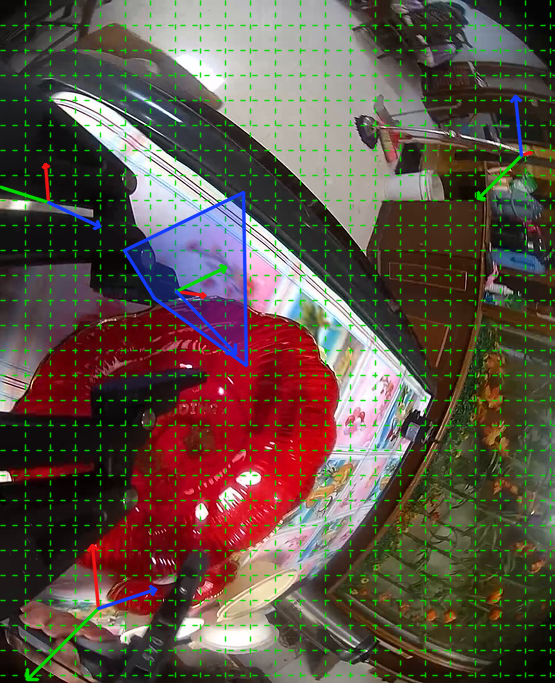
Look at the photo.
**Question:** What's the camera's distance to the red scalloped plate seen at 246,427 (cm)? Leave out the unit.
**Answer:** 18

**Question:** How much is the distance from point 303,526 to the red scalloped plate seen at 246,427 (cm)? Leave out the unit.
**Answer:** 29

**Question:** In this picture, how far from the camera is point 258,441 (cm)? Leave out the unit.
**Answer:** 18

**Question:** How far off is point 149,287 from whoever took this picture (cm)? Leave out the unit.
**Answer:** 8

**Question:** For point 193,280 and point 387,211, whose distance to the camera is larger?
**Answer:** point 387,211

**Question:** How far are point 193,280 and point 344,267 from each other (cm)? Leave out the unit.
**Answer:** 14

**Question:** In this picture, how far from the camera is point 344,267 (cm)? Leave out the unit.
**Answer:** 23

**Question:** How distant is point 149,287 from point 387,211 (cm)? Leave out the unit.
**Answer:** 174

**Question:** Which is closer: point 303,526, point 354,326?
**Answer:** point 354,326

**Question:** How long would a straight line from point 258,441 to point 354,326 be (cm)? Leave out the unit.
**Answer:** 16

